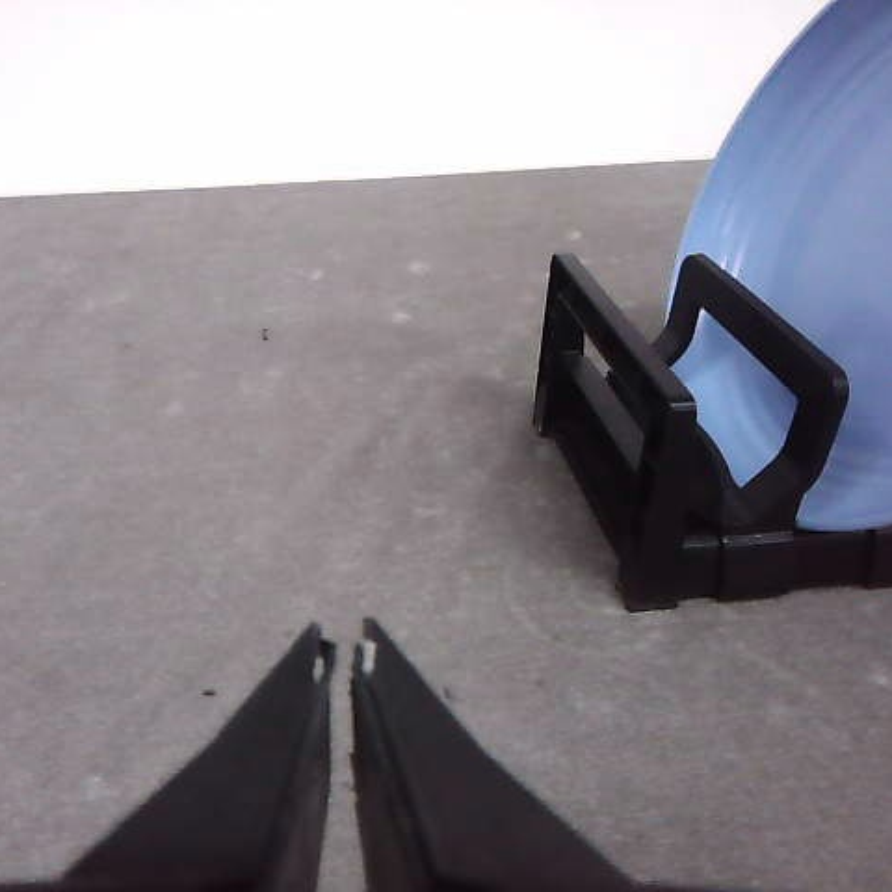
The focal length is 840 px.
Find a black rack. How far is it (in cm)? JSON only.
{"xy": [692, 534], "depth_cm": 27.8}
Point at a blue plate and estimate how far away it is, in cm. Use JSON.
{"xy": [803, 209], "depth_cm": 34.7}
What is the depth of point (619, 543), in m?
0.295
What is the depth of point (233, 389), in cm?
42.0
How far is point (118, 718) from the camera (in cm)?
25.5
